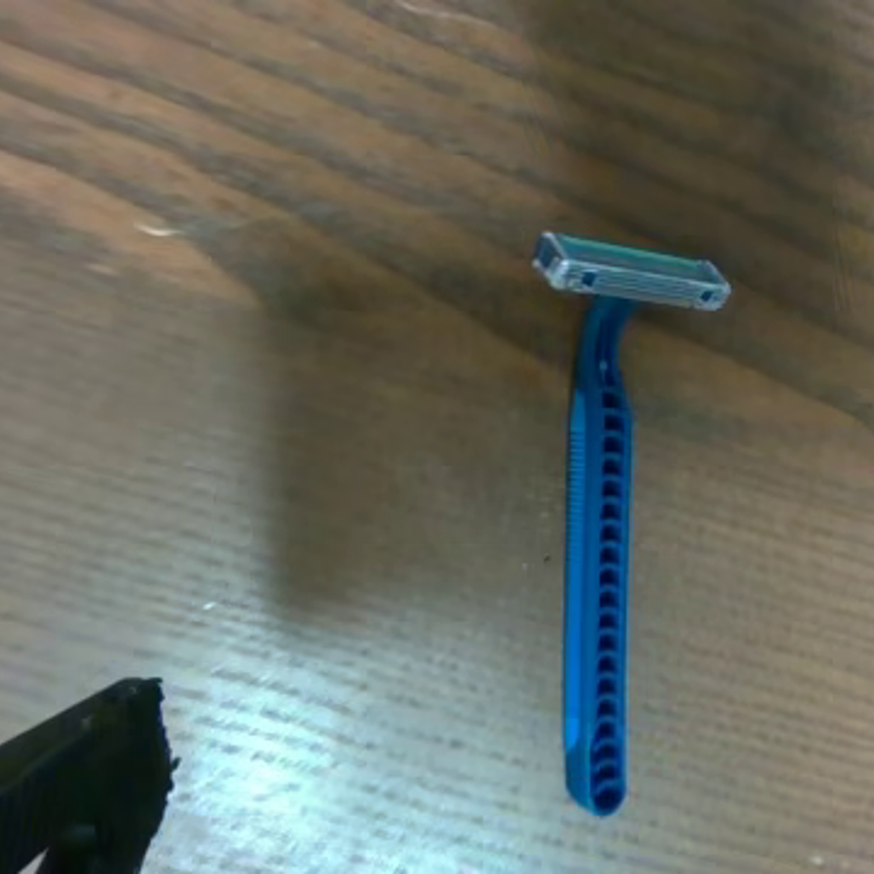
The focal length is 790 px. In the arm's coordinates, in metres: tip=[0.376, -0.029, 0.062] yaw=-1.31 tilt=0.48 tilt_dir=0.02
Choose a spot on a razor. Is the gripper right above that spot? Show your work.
Razor: pixel (627, 277)
Spot straight below the gripper: (481, 600)
Error right in the picture: about 0.024 m
Error up in the picture: about 0.064 m
Picture right, in the arm's axes = (cos(yaw), sin(yaw)) = (cos(-1.31), sin(-1.31)) = (0.258, -0.966)
Picture up, in the arm's axes = (-sin(yaw), cos(yaw)) = (0.966, 0.258)
Move = error right * picture right + error up * picture up = 0.024 * (0.258, -0.966) + 0.064 * (0.966, 0.258) = (0.068, -0.007) m
Target = tip + move = (0.376, -0.029) + (0.068, -0.007) = (0.444, -0.036) m
Distance to move = sqrt(0.068^2 + (-0.007)^2) = 0.068 m
Lined up (within 0.02 m)? 0.068 >= 0.02, so no
